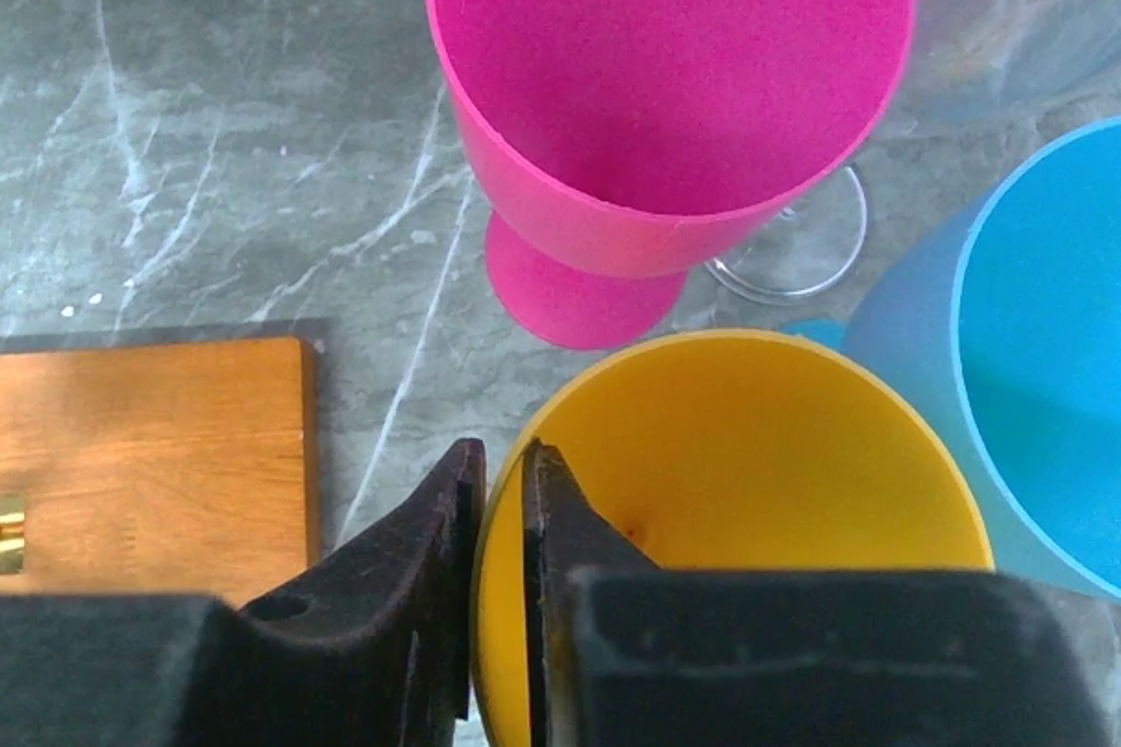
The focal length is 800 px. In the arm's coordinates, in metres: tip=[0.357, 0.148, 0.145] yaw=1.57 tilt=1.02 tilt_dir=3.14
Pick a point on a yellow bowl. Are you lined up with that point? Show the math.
Yellow bowl: at (755, 459)
Spot straight below the gripper: (520, 479)
Offset right in the picture: about 0.048 m
Offset up in the picture: about 0.002 m
Picture right, in the arm's axes = (cos(yaw), sin(yaw)) = (cos(1.57), sin(1.57)) = (0.001, 1.000)
Picture up, in the arm's axes = (-sin(yaw), cos(yaw)) = (-1.000, 0.001)
Move = offset right * picture right + offset up * picture up = 0.048 * (0.001, 1.000) + 0.002 * (-1.000, 0.001) = (-0.002, 0.048) m
Target = tip + move = (0.357, 0.148) + (-0.002, 0.048) = (0.355, 0.196) m
Length of the move = sqrt((-0.002)^2 + 0.048^2) = 0.048 m
Lined up (within 0.02 m)? 0.048 >= 0.02, so no
